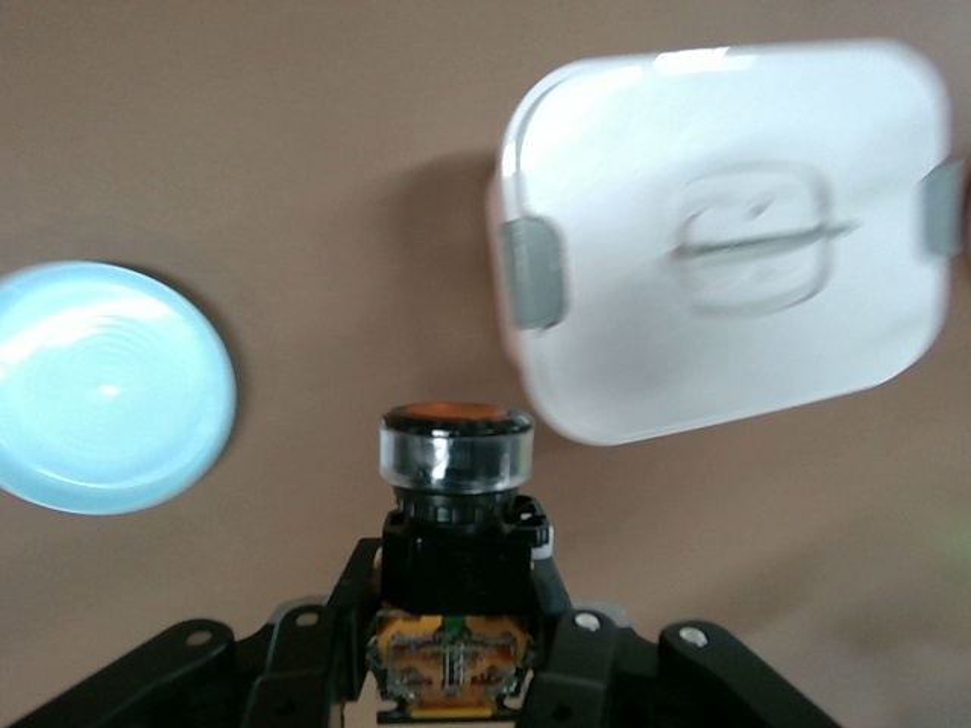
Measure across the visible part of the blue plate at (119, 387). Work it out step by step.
Real size ≈ 18.3 cm
Edge pixels: (117, 267), (117, 511)
Apparent size = 511 - 267 = 244 px
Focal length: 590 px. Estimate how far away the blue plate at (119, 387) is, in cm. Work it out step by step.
Distance from the camera = focal length × real size / apparent size = 590 × 18.3 / 244 = 44.2 cm
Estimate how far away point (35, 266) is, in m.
0.417
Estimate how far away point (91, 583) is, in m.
0.459
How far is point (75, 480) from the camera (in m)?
0.439
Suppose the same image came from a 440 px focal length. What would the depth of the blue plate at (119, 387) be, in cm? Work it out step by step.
Distance from the camera = focal length × real size / apparent size = 440 × 18.3 / 244 = 33.0 cm
